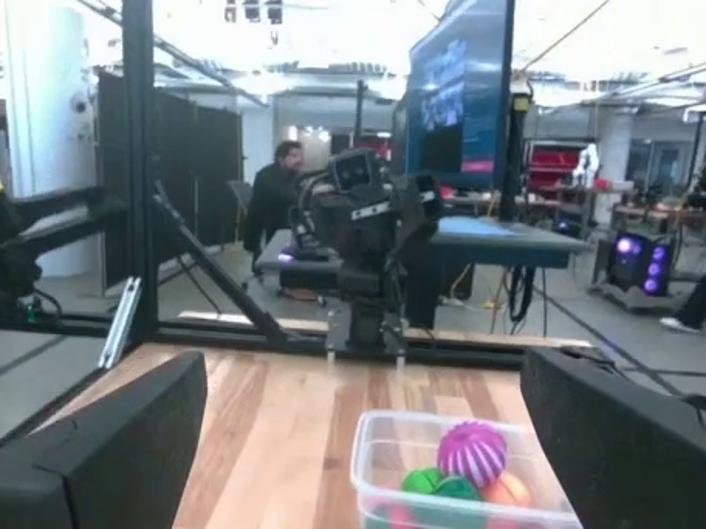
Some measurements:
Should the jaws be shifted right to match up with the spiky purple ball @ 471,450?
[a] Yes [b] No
a

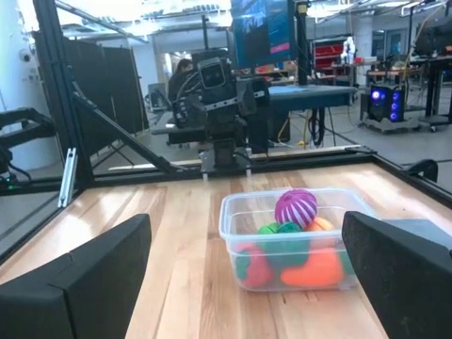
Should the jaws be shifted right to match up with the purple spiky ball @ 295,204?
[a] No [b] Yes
b

